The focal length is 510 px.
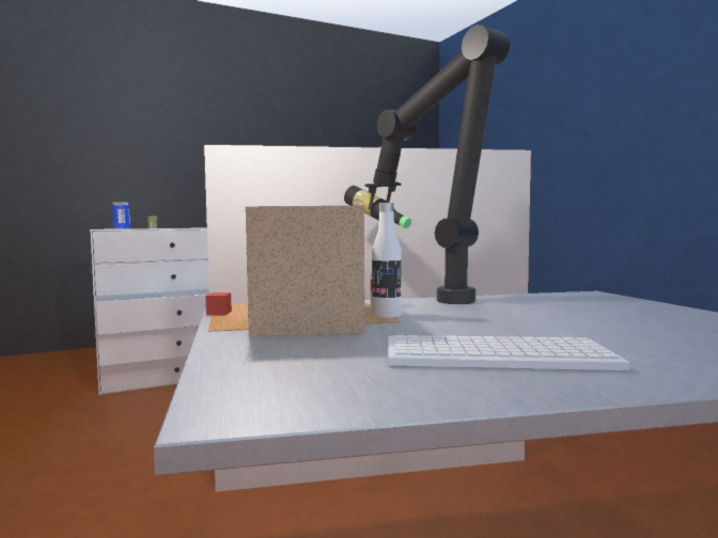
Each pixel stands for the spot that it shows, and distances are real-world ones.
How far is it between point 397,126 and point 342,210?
0.54 m

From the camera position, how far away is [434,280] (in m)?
1.71

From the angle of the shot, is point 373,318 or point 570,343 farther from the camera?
point 373,318

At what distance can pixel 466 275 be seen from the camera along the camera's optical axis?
4.051 ft

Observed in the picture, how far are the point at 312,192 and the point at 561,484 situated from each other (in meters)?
1.23

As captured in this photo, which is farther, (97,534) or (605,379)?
(97,534)

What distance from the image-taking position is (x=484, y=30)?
1103 millimetres

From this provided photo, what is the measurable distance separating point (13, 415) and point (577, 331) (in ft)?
7.88

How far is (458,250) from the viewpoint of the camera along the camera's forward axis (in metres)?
1.22

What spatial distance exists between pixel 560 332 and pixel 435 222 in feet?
2.77

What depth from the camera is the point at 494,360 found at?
0.67m

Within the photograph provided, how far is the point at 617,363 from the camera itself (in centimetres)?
66.1

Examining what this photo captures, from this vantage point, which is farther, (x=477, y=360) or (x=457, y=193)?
(x=457, y=193)

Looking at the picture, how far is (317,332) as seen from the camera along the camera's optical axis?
2.874 feet

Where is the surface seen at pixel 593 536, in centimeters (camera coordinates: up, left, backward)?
(-71.7, -62.6, -140.5)

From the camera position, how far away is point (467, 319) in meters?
1.02

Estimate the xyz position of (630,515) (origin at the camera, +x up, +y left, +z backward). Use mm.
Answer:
(-707, -778, -1512)
